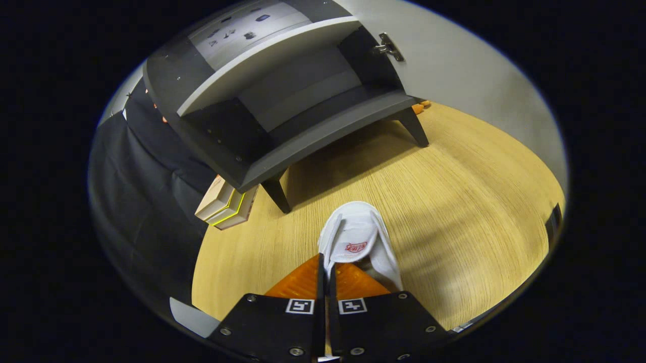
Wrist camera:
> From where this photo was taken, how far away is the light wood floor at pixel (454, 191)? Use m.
0.170 m
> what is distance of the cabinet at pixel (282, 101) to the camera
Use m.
0.372 m
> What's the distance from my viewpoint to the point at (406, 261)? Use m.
0.151 m
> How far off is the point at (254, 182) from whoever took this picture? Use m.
0.231 m
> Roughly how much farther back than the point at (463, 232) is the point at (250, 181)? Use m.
0.098 m
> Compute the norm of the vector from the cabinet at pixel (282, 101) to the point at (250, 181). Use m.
0.291 m
